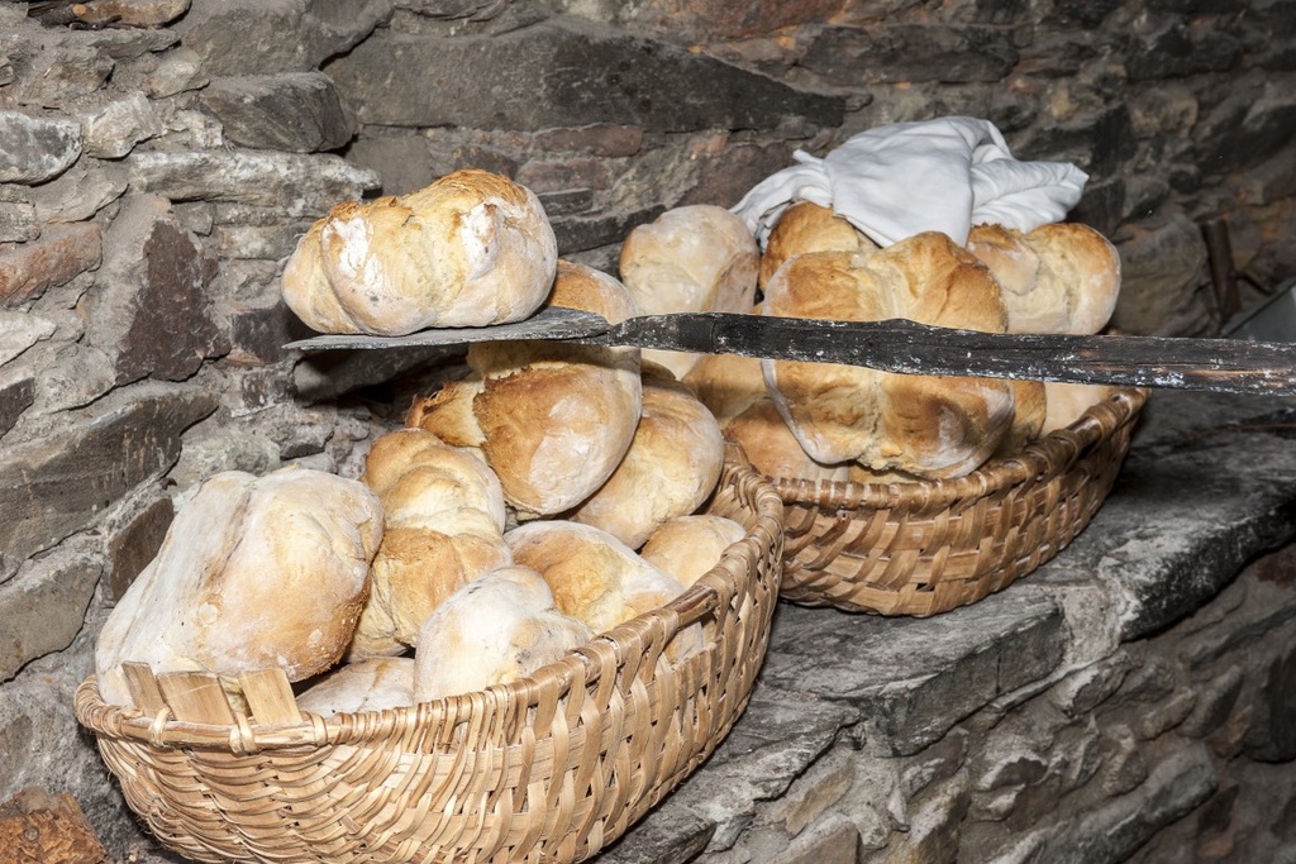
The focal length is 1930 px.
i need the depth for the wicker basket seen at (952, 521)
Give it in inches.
69.0 inches
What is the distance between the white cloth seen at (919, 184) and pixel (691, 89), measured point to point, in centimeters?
28.0 centimeters
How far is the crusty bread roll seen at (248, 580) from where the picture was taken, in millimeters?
1432 millimeters
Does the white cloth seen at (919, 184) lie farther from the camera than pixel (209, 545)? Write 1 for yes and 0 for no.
1
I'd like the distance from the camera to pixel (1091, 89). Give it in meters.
2.590 meters
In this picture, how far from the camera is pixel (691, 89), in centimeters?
205.5 centimeters
